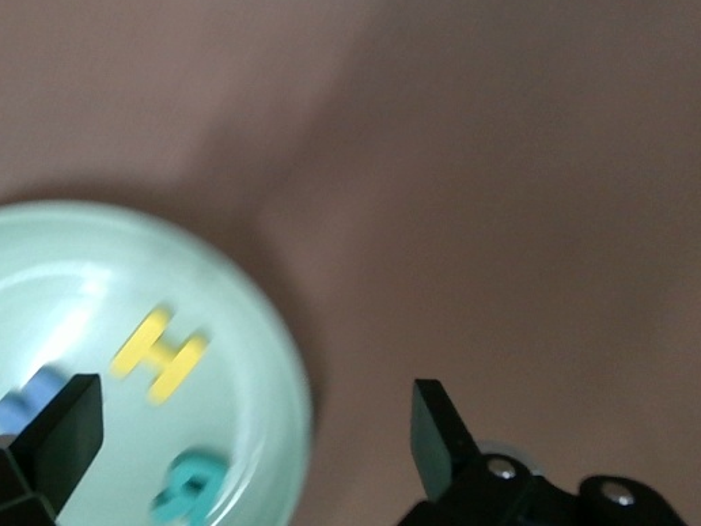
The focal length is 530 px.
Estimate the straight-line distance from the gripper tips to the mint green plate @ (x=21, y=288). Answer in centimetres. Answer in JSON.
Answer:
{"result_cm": 12.3}
